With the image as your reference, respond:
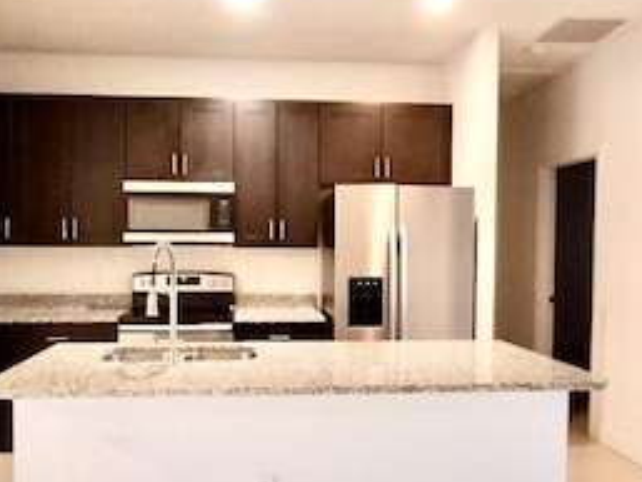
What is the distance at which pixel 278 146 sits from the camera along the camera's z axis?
5.08 metres

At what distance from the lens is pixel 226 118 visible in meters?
5.04

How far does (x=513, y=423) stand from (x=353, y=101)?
306 cm

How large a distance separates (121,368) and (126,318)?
2116mm

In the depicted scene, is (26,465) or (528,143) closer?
(26,465)

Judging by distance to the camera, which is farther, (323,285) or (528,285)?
(528,285)

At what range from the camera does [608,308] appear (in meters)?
4.80

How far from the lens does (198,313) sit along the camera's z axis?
194 inches

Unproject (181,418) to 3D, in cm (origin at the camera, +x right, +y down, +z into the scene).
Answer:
(-51, 65, 255)

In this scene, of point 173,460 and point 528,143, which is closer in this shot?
point 173,460

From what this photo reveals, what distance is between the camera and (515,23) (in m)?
4.45

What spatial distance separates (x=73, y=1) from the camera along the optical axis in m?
4.01

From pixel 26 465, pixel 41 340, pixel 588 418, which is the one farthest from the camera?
pixel 588 418

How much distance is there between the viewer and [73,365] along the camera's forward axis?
267 centimetres

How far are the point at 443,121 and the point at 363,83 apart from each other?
0.65 meters

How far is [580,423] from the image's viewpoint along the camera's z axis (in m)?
5.50

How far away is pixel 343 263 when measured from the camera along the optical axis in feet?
14.7

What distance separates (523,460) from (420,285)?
1.81m

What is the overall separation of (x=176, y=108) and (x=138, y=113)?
0.26 metres

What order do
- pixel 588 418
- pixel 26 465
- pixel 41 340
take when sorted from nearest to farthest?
1. pixel 26 465
2. pixel 41 340
3. pixel 588 418

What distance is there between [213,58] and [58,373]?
10.5 feet

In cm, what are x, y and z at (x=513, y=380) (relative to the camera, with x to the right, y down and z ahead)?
(67, 50, 254)

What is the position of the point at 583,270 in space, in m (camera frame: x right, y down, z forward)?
(1.98, 0.25, 5.56)
